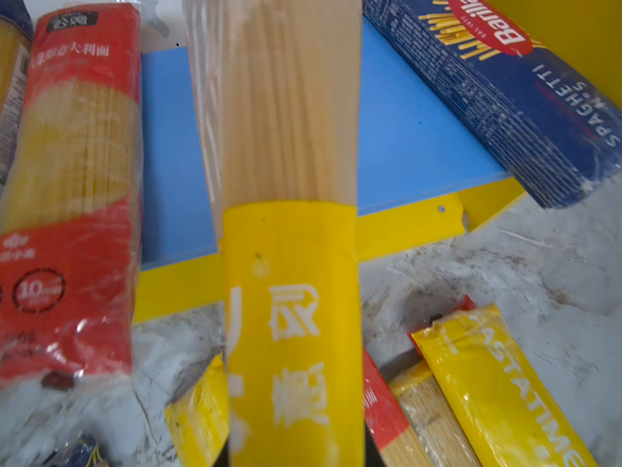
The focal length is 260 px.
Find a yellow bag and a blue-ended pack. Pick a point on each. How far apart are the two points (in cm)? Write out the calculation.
Yellow bag: at (513, 422), depth ≈ 22.2 cm
Blue-ended pack: at (547, 123), depth ≈ 17.1 cm
Difference across the image ≈ 21.5 cm
Depth difference = 22.2 − 17.1 = 5.1 cm
Total distance = √(difference across the image² + depth difference²) = √(21.5² + 5.1²) = 22.1 cm
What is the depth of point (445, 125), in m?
0.218
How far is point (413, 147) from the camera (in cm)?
21.0
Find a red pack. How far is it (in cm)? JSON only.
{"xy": [52, 320], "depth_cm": 12.8}
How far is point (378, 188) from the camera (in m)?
0.197
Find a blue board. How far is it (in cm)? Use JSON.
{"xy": [423, 158], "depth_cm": 20.7}
